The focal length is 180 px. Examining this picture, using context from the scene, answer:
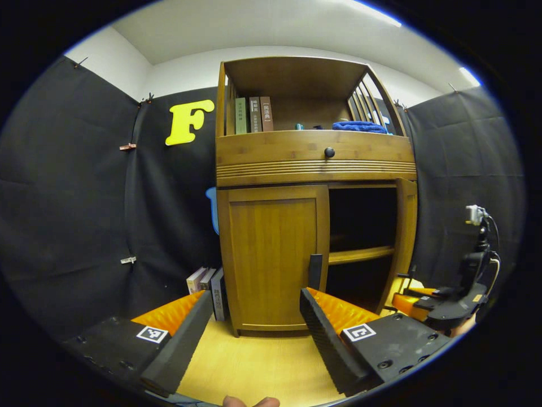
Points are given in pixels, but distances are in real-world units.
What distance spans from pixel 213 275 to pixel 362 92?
107.3 centimetres

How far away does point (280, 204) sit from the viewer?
436mm

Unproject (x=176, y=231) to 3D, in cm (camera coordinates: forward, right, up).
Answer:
(84.9, -49.7, -16.8)

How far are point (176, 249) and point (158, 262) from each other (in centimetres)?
16.0

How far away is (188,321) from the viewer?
0.083 metres

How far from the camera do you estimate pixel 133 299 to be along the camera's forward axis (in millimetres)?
682

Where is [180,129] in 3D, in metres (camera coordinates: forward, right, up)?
(0.848, -0.499, 0.479)

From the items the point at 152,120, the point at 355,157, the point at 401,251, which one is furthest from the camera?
the point at 152,120

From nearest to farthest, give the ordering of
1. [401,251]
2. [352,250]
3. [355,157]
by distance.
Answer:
[401,251], [355,157], [352,250]

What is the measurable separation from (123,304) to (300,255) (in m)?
1.017

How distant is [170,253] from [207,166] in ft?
1.889

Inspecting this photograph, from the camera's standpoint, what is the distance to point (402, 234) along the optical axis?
314 mm

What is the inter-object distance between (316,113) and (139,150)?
102.2 cm

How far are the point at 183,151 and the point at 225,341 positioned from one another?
102.8cm

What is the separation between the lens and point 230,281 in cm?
44.7

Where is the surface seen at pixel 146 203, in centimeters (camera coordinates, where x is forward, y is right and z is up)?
(83.2, -68.8, 0.1)

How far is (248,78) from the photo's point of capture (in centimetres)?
60.3

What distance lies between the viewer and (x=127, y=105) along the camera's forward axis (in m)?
0.705

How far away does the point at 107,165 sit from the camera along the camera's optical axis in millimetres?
636

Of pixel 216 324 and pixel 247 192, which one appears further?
pixel 216 324

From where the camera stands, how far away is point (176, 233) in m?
0.850

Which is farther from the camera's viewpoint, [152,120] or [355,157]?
[152,120]

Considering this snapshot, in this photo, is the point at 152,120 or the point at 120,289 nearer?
the point at 120,289
